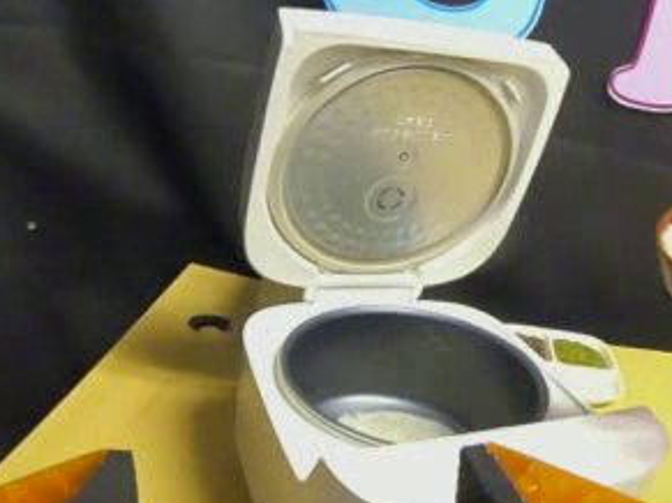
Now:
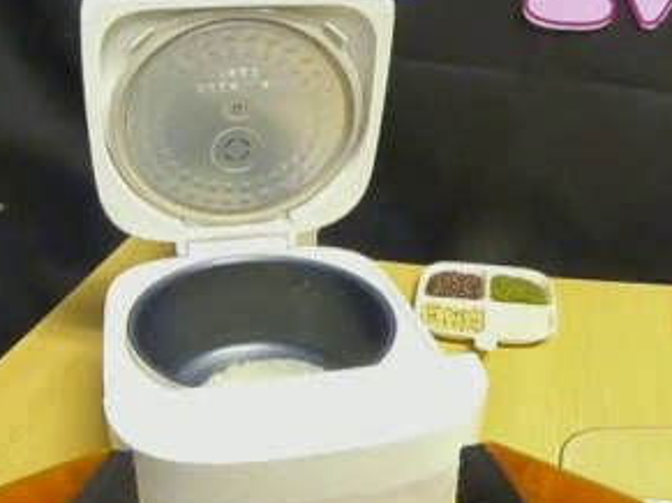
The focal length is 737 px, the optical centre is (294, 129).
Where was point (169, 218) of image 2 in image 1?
[304, 261]
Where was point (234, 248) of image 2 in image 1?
[366, 297]
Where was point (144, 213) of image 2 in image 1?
[282, 254]
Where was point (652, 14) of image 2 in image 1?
out of view
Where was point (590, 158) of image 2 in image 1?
[648, 229]
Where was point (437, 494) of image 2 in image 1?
out of view
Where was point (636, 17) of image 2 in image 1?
out of view
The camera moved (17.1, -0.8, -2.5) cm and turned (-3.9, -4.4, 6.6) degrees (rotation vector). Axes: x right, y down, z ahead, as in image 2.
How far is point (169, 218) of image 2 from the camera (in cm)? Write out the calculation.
Same point in image 1: (304, 261)
Lens distortion: too large to triangulate
Depth by eye ≈ 62.6 cm
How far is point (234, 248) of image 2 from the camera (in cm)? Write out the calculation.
Same point in image 1: (366, 297)
Lens distortion: too large to triangulate
Depth by eye ≈ 64.8 cm
